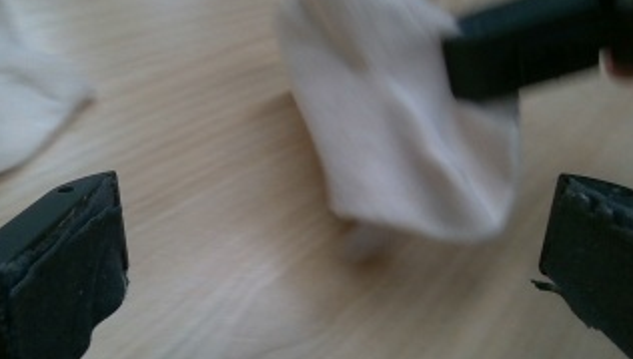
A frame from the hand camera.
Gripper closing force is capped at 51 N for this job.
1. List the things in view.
Pale cloth items, black gripper parts, wood-grain surface
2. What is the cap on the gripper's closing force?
The closing force is capped at 51 N.
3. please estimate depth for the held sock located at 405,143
About 13.1 centimeters.
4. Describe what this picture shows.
A blurry close-up shows a pale piece of cloth held by a black gripper above a light wood-grain surface, with another pale cloth at the left edge and dark jaws at both sides.
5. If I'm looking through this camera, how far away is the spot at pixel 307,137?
19.8 centimeters from the camera.
